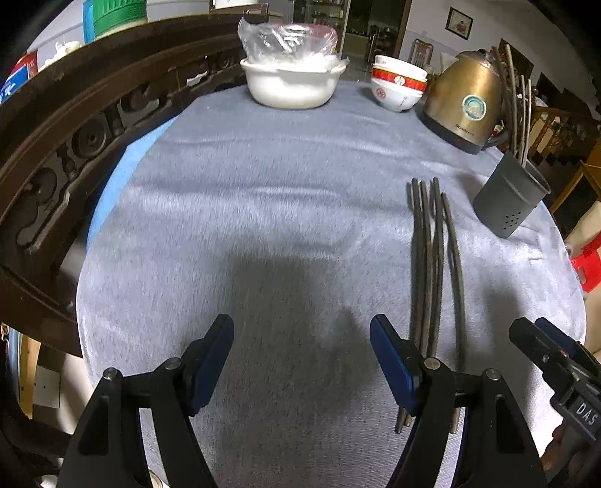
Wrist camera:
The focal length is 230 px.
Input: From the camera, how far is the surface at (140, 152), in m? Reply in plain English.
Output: The surface at (140, 152) lies at roughly 0.24 m from the camera.
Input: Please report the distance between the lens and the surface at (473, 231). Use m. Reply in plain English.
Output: The camera is separated from the surface at (473, 231) by 0.21 m.
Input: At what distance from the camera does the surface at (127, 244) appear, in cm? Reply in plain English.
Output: Along the camera's viewing axis, the surface at (127, 244) is 17 cm out.
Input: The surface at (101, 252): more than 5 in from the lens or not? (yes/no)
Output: Yes
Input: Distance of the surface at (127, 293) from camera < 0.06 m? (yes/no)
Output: No
